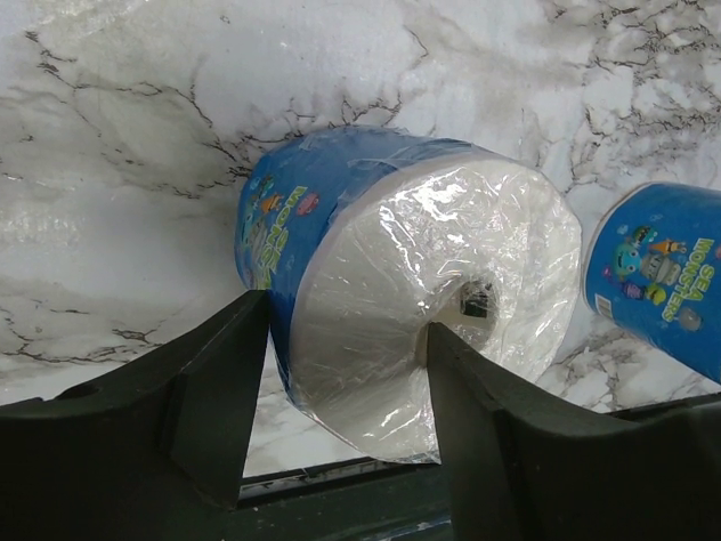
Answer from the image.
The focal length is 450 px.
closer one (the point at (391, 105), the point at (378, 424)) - the point at (378, 424)
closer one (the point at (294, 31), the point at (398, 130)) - the point at (294, 31)
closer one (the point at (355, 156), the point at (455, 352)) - the point at (455, 352)
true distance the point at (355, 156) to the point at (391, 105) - 88 millimeters
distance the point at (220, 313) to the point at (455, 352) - 64 millimeters
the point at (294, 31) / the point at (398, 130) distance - 66 millimeters
